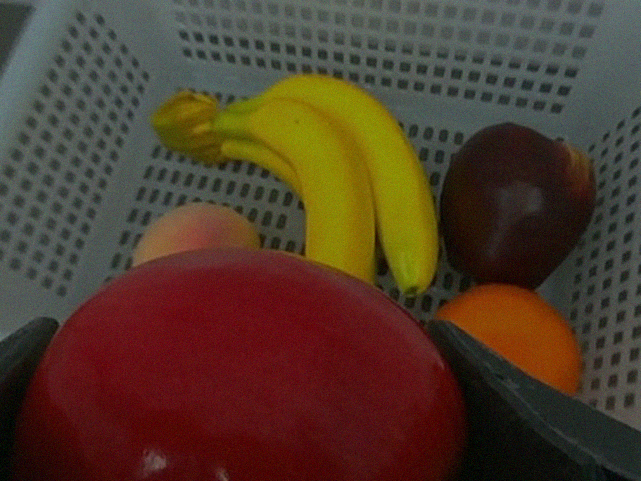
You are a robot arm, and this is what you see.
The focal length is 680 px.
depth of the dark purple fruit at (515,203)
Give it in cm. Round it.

approx. 33 centimeters

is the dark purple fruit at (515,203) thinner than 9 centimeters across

yes

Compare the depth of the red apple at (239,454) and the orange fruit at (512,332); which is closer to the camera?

the red apple

